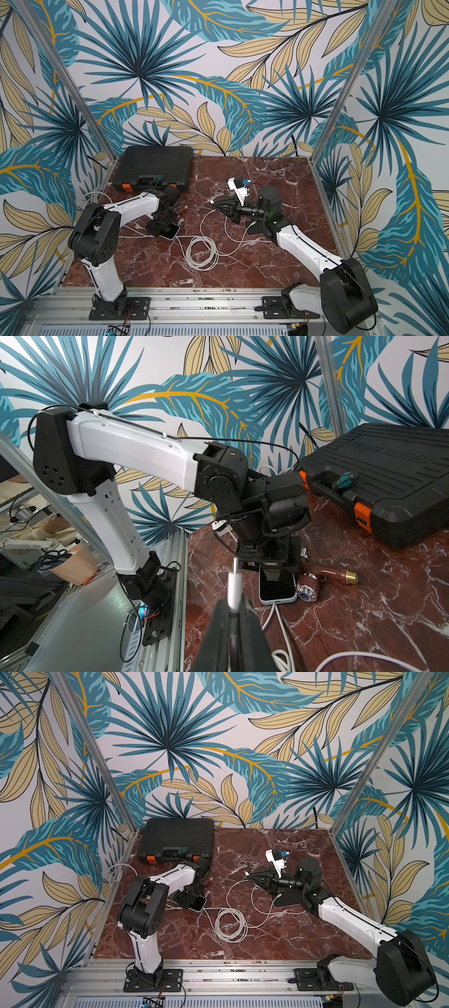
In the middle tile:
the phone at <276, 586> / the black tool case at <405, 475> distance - 320 millimeters
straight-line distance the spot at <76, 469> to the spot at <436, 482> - 582 millimeters
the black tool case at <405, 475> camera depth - 348 millimeters
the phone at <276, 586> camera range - 380 millimeters
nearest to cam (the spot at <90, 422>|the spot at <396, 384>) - The spot at <90, 422>
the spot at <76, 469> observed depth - 291 millimeters
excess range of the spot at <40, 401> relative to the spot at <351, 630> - 289 millimeters
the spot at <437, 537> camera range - 314 millimeters
